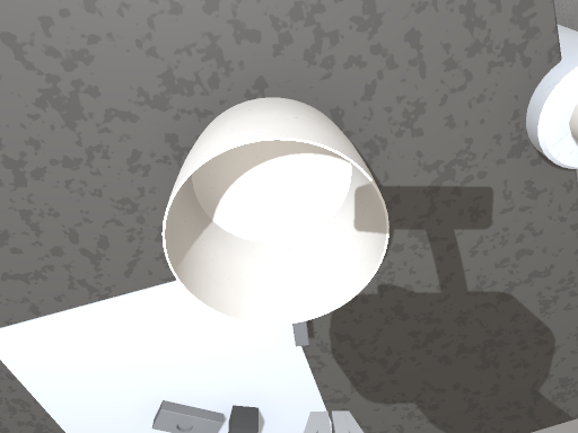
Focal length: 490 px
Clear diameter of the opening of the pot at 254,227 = 14.0 cm
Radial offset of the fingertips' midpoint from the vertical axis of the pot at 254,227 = 6.9 cm
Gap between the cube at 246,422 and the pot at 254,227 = 21.2 cm
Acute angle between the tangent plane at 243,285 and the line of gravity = 3 degrees
